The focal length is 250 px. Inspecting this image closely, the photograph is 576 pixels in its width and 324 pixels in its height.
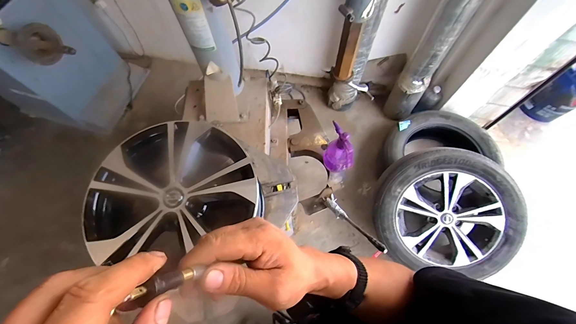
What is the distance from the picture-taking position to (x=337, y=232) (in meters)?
1.45

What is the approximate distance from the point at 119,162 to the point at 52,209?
1347 mm

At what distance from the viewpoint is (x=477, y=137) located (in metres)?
1.34

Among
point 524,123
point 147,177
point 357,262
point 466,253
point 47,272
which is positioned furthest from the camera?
point 524,123

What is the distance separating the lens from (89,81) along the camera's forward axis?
1578 millimetres

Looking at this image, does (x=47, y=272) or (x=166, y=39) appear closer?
(x=47, y=272)

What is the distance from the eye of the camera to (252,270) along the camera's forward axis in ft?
0.71

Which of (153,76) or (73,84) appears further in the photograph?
(153,76)

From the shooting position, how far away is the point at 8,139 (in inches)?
64.47

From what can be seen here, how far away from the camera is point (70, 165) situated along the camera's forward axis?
1.62m

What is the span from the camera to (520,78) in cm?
116.5

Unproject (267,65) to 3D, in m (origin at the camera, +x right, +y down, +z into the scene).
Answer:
(-0.139, -0.654, 1.728)

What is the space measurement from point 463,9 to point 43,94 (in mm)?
2105

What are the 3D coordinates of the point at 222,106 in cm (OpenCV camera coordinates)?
(-29.0, -24.7, 113.1)

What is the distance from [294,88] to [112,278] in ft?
5.81

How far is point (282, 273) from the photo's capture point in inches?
8.55

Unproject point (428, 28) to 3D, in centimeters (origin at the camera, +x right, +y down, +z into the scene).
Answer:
(65.0, -61.5, 117.7)

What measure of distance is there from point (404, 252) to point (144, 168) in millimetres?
1105

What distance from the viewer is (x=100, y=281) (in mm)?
123

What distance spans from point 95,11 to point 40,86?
1.926 ft

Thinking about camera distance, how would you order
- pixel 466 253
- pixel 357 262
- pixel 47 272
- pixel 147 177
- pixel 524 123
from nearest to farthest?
1. pixel 357 262
2. pixel 147 177
3. pixel 466 253
4. pixel 47 272
5. pixel 524 123

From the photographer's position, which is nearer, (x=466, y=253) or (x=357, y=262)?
(x=357, y=262)

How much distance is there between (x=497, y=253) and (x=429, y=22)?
41.20 inches
